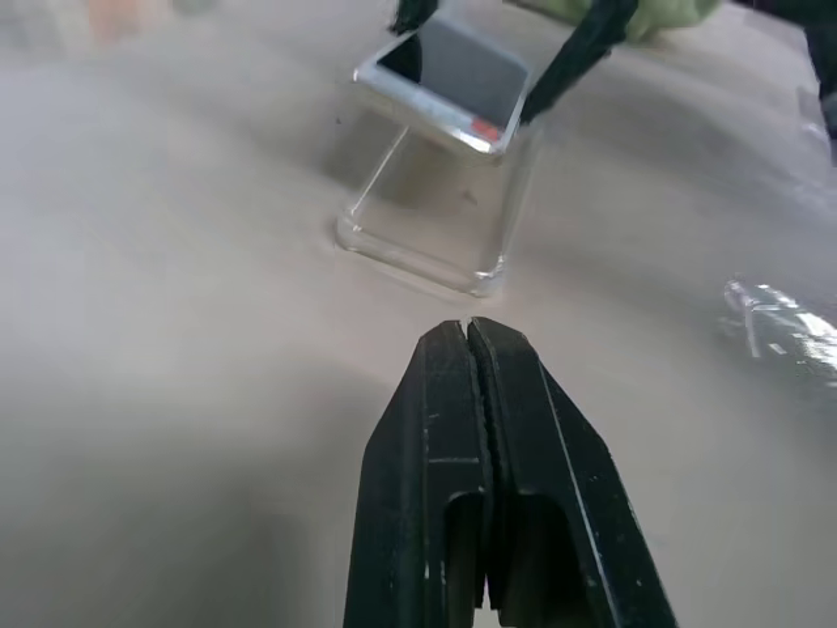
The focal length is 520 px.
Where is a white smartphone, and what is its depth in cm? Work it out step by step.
Pixel: (442, 81)
Edges: (381, 49), (518, 118)
Span in pixels = √((518 - 381)² + (118 - 49)²) = 153 px
Actual span ≈ 5.4 cm
Distance = focal length · actual span / span in pixels = 520 · 5.4 / 153 = 18.4 cm
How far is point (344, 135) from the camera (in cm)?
21.2
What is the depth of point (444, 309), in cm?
16.2
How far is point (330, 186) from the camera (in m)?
0.19
